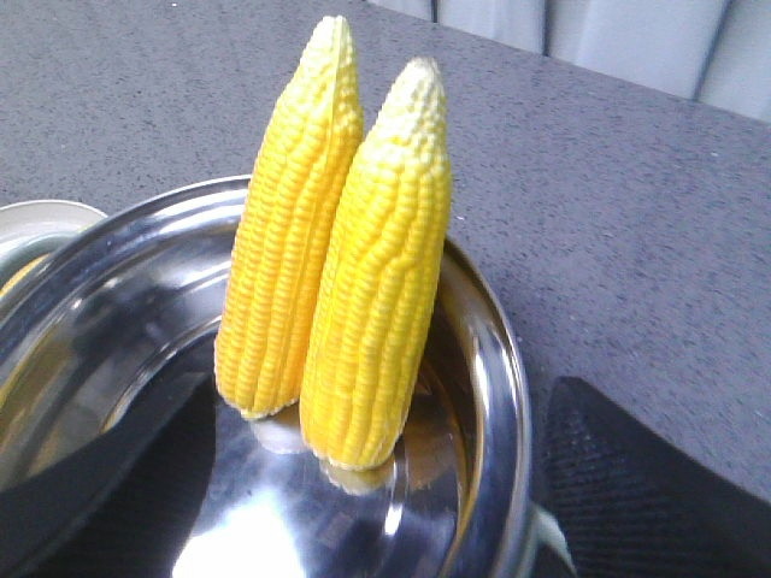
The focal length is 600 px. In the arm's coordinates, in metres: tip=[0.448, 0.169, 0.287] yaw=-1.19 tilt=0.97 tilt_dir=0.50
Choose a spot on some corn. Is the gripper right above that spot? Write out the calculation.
Corn: at (315, 133)
Spot straight below the gripper: (444, 558)
Gap right in the image ≈ -0.035 m
Gap up in the image ≈ 0.134 m
Image right, in the arm's axes = (cos(yaw), sin(yaw)) = (cos(-1.19), sin(-1.19)) = (0.372, -0.928)
Image up, in the arm's axes = (-sin(yaw), cos(yaw)) = (0.928, 0.372)
Move = gap right × image right + gap up × image up = -0.035 × (0.372, -0.928) + 0.134 × (0.928, 0.372) = (0.111, 0.082) m
New position = tip + move = (0.448, 0.169) + (0.111, 0.082) = (0.559, 0.251) m
Distance to move = √(0.111² + 0.082²) = 0.138 m
Lined up (within 0.02 m)? 0.138 ≥ 0.02, so no
